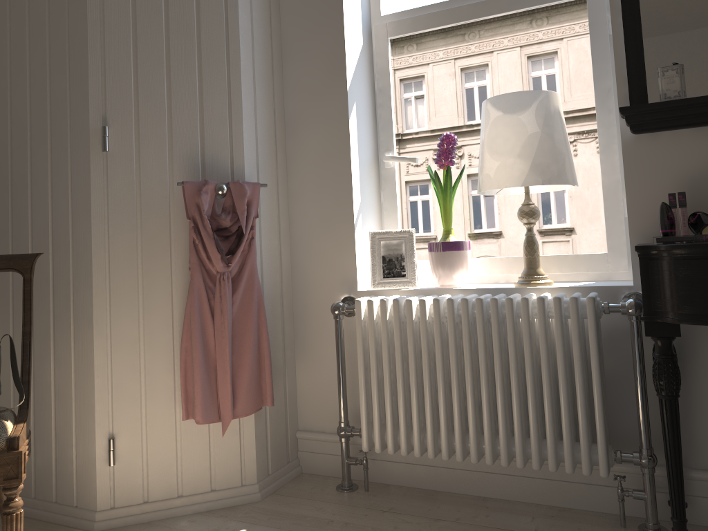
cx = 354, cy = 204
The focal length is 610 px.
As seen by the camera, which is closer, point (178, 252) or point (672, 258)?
point (672, 258)

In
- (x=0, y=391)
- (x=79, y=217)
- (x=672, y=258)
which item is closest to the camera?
(x=672, y=258)

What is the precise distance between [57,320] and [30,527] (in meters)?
0.67

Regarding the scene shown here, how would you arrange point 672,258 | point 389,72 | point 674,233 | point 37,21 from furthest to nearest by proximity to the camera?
point 389,72
point 37,21
point 674,233
point 672,258

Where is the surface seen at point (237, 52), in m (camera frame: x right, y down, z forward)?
(-0.43, -0.55, 2.24)

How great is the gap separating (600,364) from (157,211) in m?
1.51

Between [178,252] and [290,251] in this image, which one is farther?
[290,251]

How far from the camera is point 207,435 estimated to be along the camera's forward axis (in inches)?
82.1

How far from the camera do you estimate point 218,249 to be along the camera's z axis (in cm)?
207

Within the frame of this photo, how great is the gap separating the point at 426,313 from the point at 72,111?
1.38 metres

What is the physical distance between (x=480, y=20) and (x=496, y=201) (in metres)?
0.72

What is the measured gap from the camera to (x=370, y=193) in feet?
8.13

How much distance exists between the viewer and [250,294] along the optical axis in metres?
2.15

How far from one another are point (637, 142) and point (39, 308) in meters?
2.07

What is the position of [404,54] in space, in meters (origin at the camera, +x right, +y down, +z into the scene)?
(0.21, -0.62, 2.54)

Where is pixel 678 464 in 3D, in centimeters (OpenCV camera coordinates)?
(82, 65, 153)

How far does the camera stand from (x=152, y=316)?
2.06 meters

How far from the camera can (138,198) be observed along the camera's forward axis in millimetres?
2089

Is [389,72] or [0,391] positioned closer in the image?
[0,391]

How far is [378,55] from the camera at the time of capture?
2575 millimetres

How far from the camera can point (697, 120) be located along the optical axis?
1.80 m

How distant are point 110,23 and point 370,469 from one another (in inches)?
72.2

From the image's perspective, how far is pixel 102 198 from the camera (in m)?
2.05
